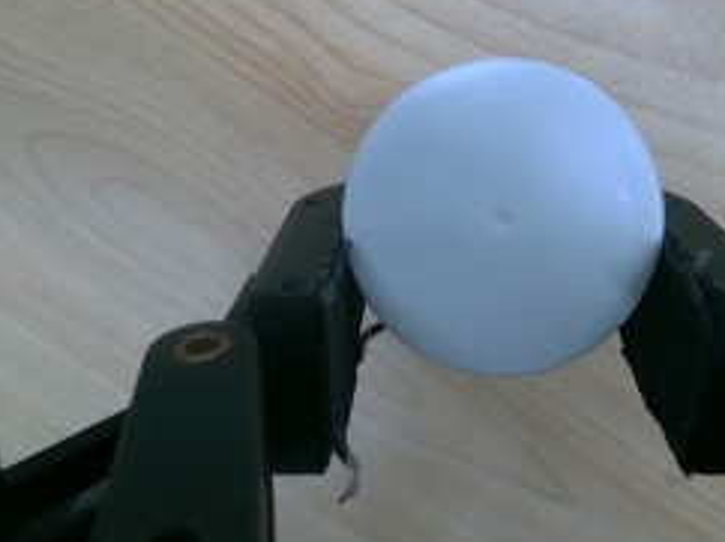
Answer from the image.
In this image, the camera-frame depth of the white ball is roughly 8.2 cm.
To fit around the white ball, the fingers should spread 4.1 cm.
